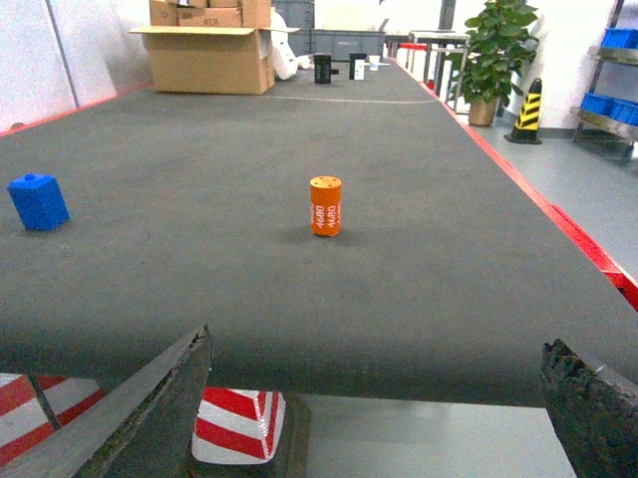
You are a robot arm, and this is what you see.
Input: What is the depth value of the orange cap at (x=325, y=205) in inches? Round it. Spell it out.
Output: Twenty-three inches
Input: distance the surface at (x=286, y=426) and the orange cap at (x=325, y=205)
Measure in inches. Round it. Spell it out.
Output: Thirty-four inches
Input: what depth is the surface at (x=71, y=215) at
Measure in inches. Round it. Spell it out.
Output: Twenty-six inches
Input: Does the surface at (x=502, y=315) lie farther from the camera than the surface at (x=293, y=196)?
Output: No
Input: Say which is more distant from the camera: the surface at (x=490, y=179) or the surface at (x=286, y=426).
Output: The surface at (x=286, y=426)
